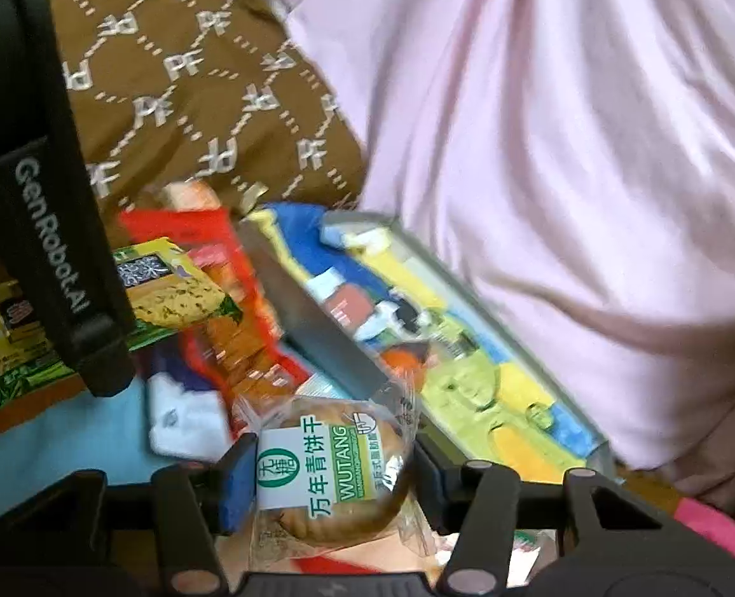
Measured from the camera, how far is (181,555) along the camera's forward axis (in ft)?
0.189

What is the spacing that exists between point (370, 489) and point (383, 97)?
0.471 metres

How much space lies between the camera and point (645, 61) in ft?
1.509

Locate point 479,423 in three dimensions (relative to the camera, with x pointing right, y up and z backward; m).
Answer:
(0.092, -0.101, -0.367)

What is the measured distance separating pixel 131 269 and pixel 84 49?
24.5 cm

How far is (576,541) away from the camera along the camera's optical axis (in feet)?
0.208

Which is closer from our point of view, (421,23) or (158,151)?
(158,151)

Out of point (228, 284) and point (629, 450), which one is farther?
point (629, 450)

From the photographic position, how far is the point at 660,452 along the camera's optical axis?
1.492ft

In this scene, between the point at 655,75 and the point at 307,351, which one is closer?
the point at 307,351

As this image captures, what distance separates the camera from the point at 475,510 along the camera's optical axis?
0.076 m

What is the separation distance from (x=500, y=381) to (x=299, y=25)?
47.4 centimetres

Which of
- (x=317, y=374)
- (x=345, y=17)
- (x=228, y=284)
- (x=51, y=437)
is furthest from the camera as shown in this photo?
(x=345, y=17)

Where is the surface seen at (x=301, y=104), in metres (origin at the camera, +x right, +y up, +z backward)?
(-0.058, 0.178, -0.402)

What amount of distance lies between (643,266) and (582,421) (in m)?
0.192

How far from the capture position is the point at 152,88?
31.6 centimetres

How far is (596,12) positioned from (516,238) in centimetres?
32.7

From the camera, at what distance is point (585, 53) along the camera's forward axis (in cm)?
48.2

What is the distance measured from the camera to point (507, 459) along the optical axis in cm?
35.0

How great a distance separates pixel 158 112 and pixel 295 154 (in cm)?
12.8

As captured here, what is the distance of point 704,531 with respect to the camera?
28.1 cm

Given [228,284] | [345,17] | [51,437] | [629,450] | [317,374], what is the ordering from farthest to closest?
1. [345,17]
2. [629,450]
3. [317,374]
4. [228,284]
5. [51,437]

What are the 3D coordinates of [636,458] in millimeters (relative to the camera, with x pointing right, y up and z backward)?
(309, -175, -451)
